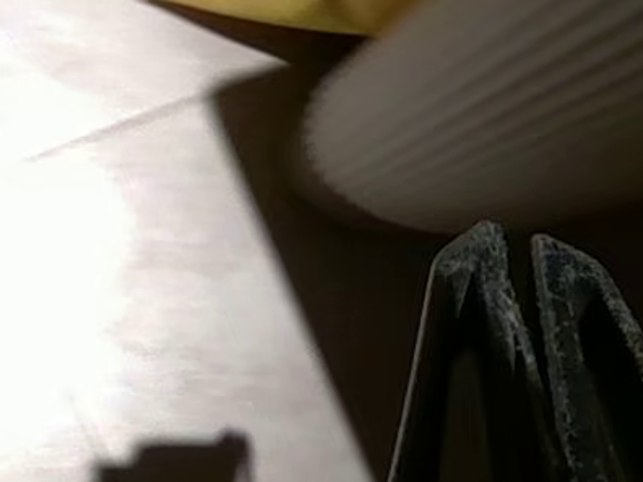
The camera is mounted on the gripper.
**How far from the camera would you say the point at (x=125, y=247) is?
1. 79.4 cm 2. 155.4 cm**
1

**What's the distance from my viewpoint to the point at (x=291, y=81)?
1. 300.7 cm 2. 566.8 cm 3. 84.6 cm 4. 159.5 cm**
3

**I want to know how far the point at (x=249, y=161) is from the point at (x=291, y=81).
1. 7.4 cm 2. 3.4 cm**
1

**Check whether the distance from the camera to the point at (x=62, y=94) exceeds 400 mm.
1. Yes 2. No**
1

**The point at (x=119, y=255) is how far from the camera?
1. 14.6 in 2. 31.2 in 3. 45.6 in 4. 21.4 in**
2

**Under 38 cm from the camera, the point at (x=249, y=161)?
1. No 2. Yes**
1

